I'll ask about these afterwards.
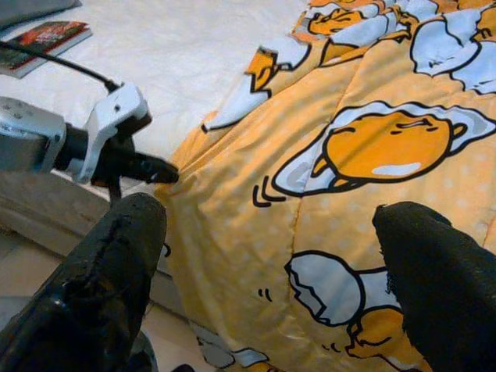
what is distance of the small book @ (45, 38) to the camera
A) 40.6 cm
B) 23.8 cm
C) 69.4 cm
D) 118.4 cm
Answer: C) 69.4 cm
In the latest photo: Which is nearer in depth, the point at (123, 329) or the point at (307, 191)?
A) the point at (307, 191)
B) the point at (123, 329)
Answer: B) the point at (123, 329)
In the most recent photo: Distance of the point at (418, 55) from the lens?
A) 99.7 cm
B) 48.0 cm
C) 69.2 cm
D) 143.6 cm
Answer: B) 48.0 cm
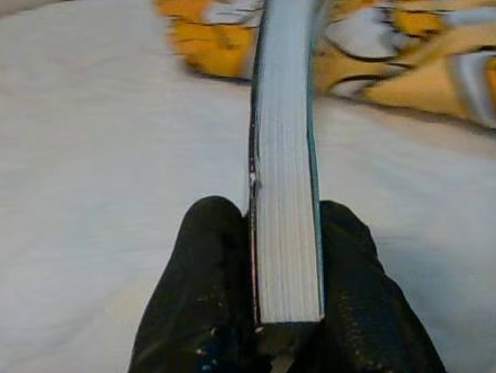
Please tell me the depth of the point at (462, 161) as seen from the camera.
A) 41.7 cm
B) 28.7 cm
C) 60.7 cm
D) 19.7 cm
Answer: A) 41.7 cm
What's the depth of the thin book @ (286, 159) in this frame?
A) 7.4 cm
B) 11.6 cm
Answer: A) 7.4 cm
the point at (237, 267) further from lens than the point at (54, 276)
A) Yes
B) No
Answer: B) No
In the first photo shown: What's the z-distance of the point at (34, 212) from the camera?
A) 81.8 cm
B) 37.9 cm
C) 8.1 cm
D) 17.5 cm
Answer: A) 81.8 cm
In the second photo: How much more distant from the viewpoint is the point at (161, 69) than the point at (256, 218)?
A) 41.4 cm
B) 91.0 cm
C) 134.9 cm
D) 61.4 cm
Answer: D) 61.4 cm
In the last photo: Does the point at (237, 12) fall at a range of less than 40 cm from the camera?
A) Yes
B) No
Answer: B) No
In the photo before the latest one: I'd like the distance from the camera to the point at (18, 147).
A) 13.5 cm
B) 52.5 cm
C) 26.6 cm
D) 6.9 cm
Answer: C) 26.6 cm
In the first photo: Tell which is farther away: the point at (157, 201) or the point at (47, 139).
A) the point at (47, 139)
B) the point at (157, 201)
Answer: A) the point at (47, 139)
